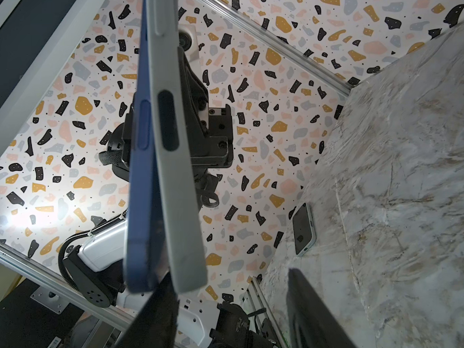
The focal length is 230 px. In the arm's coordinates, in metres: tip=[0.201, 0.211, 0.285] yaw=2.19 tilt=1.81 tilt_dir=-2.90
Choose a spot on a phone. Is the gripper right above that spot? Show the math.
Phone: at (140, 174)
Where the gripper would land: below the picture
Offset right in the picture ≈ 0.019 m
Offset up in the picture ≈ -0.013 m (measured parallel to the ground, though from here the point appears above the landing spot)
Picture right, in the arm's axes = (cos(yaw), sin(yaw)) = (cos(2.19), sin(2.19)) = (-0.580, 0.814)
Picture up, in the arm's axes = (-sin(yaw), cos(yaw)) = (-0.814, -0.580)
Move = offset right * picture right + offset up * picture up = 0.019 * (-0.580, 0.814) + (-0.013) * (-0.814, -0.580) = (0.000, 0.023) m
Goal = tip + move = (0.201, 0.211) + (0.000, 0.023) = (0.201, 0.234) m
Length of the move = sqrt(0.000^2 + 0.023^2) = 0.023 m
Lined up (within 0.02 m)? 0.023 >= 0.02, so no
